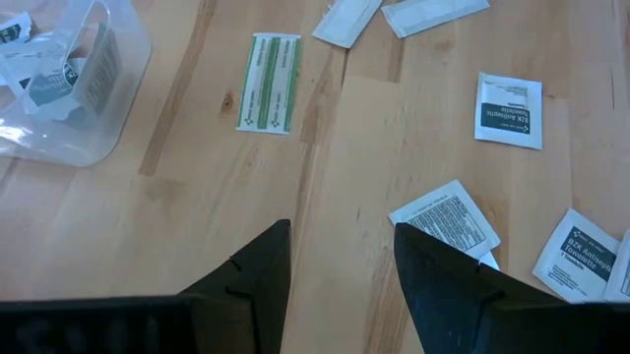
Which way, right or left in the camera's view, would the green-striped strip near (298, 40) move if kicked on the side turned away from the square packet near (508, 111)?
(A) right (B) left
A
Which way does the green-striped strip near (298, 40) slide in the picture if it's pulled toward the square packet near (508, 111), right or left?
(A) left (B) right
B
If a left-to-right scan line sweeps across the photo, does it pass the gripper after or before the greenish strip near (274, 48)?
(A) before (B) after
B
Would shifting the gripper to the right, as the camera sees it, shrink its sideways misalignment with the greenish strip near (274, 48)?
(A) yes (B) no
B
